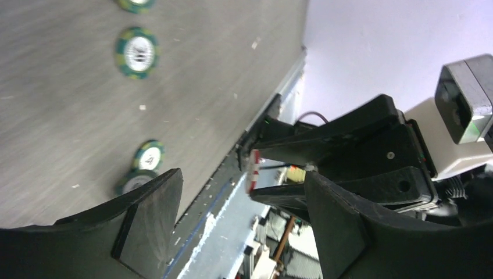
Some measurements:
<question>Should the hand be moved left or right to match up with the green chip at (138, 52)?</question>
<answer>left</answer>
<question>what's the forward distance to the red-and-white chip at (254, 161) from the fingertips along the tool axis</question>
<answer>0.037 meters</answer>
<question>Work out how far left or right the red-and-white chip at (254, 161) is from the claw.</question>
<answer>right 0.010 meters</answer>
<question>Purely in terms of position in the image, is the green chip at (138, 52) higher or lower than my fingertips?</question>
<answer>higher</answer>
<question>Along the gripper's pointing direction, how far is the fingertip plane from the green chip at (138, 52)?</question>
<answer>0.095 meters</answer>
